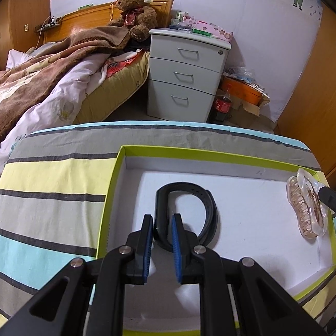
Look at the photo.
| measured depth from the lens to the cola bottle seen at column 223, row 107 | 89.3 centimetres |
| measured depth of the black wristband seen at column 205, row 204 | 14.0 centimetres |
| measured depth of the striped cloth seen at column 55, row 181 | 14.1 centimetres |
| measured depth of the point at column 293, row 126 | 83.1 centimetres |
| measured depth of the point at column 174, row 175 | 16.2 centimetres |
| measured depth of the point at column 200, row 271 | 6.1 centimetres |
